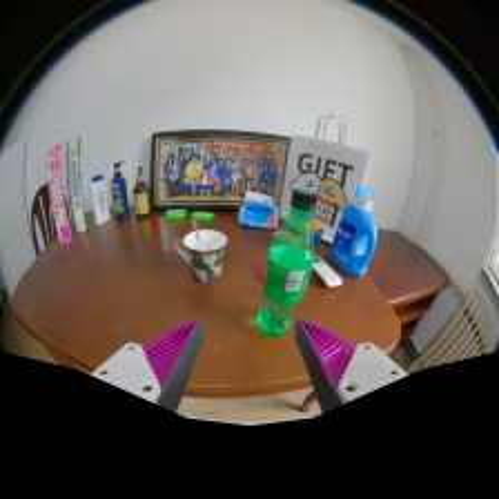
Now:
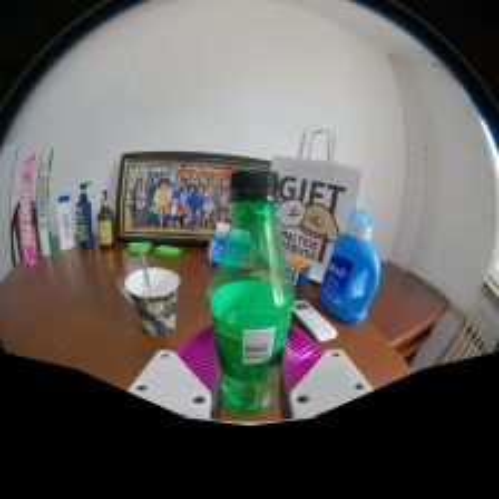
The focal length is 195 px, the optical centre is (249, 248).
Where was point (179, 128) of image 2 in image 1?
[204, 108]
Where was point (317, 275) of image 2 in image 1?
[329, 236]
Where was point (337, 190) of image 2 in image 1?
[346, 168]
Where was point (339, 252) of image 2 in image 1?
[346, 219]
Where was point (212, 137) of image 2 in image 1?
[236, 115]
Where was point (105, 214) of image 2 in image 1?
[141, 188]
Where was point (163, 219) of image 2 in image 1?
[195, 189]
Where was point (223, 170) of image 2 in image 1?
[248, 145]
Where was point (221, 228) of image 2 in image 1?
[250, 196]
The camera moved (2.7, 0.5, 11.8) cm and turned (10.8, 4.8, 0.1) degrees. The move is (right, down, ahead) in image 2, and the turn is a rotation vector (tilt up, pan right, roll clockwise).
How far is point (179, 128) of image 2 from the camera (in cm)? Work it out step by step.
In image 1: (204, 108)
Lens distortion: too large to triangulate
Depth: about 63.4 cm
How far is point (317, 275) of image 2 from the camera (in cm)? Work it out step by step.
In image 1: (329, 236)
Lens distortion: small
Without the rotation = (329, 236) rotated by (-10.8, -4.8, -0.1) degrees = (311, 273)
Shift in x = 311 - 317 = -6 px, too small to triangulate
Depth: about 54.5 cm
